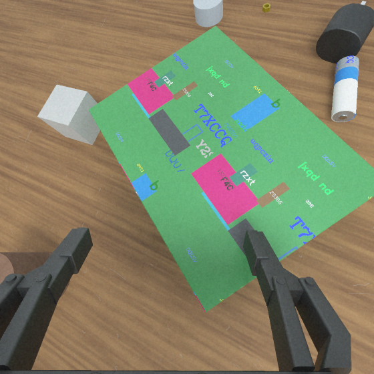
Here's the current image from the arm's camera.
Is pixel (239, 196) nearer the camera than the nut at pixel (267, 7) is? yes
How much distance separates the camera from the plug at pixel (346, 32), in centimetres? 22.1
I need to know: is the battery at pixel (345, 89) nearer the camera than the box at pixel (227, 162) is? no
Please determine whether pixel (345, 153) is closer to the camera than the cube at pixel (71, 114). yes
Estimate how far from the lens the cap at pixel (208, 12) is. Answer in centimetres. 28.8
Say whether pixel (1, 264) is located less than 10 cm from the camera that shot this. no
